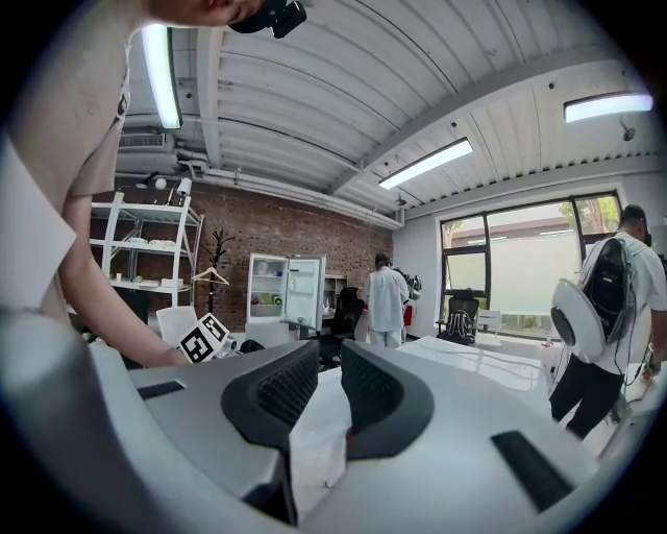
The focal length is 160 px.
Of the two, the surface at x=196, y=229 and the surface at x=390, y=189, which is closest to the camera?
Answer:
The surface at x=196, y=229
Give me the depth of the surface at x=392, y=312.
Answer:
Approximately 1.56 metres
the depth at the surface at x=230, y=253?
Answer:
Approximately 2.13 metres
Depth reading at the surface at x=450, y=222?
Answer:
Approximately 2.92 metres
